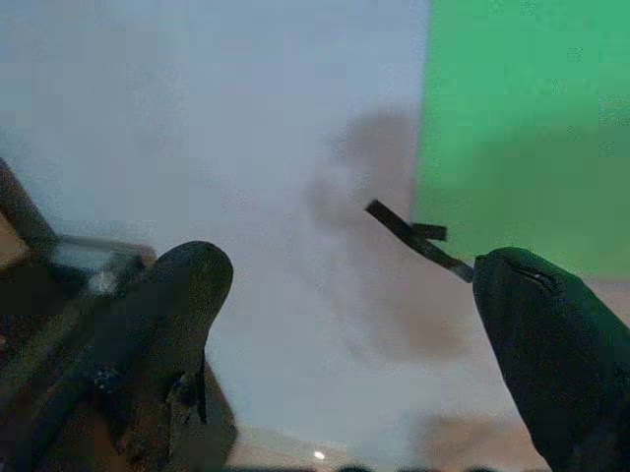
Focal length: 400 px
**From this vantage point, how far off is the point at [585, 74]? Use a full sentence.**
As far as I can tell, the point at [585, 74] is 24.6 centimetres from the camera.

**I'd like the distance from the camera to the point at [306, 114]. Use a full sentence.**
The camera sees the point at [306, 114] at a depth of 31.8 centimetres.

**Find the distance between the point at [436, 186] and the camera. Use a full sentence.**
From where the picture was taken, the point at [436, 186] is about 32.5 centimetres away.

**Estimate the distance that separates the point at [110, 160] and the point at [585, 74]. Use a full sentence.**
The point at [585, 74] lies at a distance from the point at [110, 160] of about 41.4 centimetres.

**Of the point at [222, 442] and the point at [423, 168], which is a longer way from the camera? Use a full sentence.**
Between the point at [222, 442] and the point at [423, 168], the more distant from the lens is the point at [222, 442].

